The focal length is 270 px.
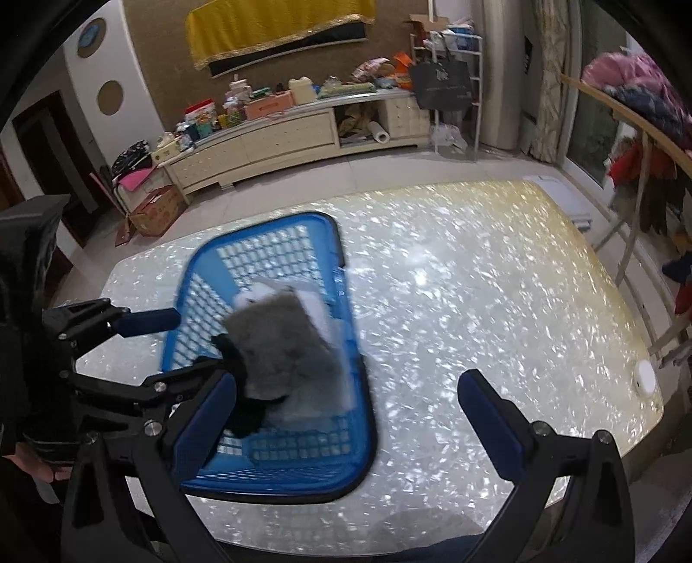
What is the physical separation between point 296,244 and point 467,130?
1.871 metres

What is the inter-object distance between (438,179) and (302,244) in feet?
4.150

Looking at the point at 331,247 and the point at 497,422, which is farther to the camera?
the point at 331,247

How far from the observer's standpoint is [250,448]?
0.857 ft

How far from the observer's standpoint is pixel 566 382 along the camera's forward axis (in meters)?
0.257

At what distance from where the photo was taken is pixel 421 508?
214mm

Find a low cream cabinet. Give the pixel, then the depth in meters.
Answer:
(281, 143), 1.384 meters

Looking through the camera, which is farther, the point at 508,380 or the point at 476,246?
the point at 476,246

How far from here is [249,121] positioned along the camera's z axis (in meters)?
1.223

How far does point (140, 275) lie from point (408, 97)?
1.602 meters

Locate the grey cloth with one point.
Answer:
(281, 347)

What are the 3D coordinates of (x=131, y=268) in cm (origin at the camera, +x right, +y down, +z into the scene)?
(-60.0, -7.4, 55.3)

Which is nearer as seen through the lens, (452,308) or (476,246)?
(452,308)

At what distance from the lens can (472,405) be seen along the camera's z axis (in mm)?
91

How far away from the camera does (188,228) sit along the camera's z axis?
1.381 meters

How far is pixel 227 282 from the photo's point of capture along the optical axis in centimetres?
31.1

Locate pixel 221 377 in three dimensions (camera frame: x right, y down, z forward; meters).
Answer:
(-0.052, 0.034, 0.098)

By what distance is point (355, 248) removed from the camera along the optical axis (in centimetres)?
44.8

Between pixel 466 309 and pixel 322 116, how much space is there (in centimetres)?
144.3

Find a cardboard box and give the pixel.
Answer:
[156, 212]
